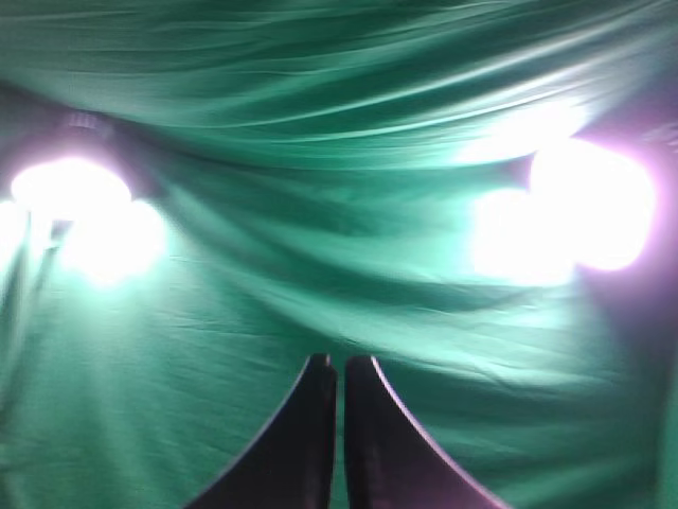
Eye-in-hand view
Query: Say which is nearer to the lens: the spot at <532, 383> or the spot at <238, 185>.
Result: The spot at <532, 383>
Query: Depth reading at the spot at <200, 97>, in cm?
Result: 77.6cm
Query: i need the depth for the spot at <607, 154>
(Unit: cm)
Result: 68.6cm
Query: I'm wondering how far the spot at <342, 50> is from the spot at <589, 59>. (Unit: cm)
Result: 28.7cm
